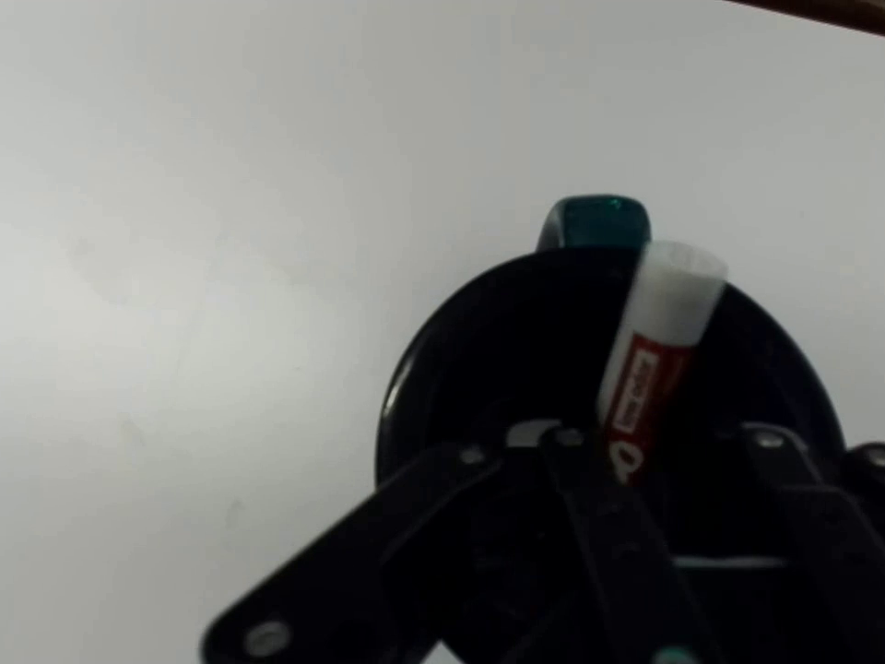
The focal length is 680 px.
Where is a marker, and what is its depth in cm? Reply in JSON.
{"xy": [678, 282], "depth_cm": 13.9}
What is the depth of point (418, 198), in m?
0.26
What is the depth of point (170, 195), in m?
0.25
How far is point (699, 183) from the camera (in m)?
0.28
